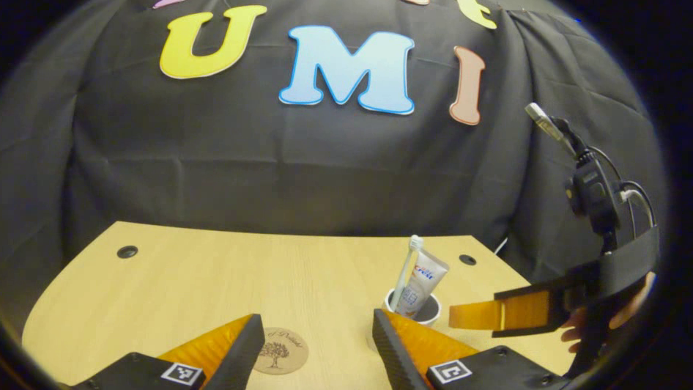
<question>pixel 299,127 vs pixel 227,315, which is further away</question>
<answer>pixel 299,127</answer>
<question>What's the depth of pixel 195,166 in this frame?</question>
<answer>612 millimetres</answer>
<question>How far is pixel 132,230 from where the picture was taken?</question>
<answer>453 millimetres</answer>
